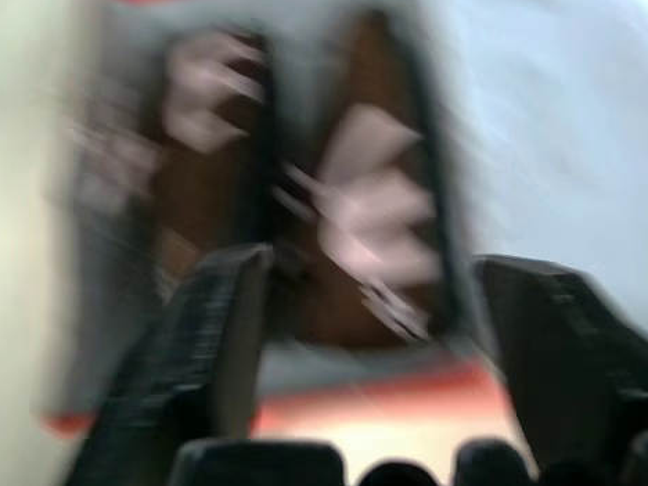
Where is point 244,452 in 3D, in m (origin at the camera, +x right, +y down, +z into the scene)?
(-0.008, 0.022, 0.058)

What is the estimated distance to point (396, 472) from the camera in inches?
2.38

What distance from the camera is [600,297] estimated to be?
0.078m

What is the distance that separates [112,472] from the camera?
0.063 metres

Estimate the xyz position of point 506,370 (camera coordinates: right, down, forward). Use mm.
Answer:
(30, 21, 90)

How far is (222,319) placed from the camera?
7.1 cm

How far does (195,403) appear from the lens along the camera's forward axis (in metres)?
0.064

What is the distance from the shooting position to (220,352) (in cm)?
6.7

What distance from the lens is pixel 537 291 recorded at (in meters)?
0.082

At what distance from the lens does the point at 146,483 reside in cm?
6.5

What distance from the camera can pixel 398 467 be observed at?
0.199ft

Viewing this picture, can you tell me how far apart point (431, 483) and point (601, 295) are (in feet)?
0.126

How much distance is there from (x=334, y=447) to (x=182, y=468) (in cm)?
1.6

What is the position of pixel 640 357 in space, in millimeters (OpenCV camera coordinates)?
(40, 15, 69)
